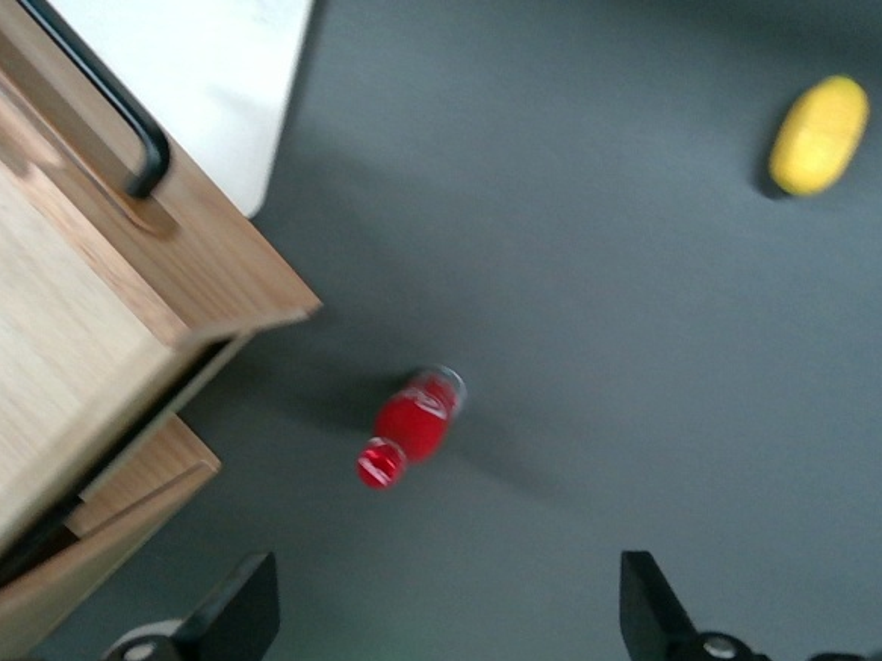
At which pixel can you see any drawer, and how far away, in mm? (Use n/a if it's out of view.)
[62, 301], 252 millimetres
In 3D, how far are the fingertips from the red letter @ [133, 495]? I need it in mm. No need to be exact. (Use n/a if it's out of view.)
n/a
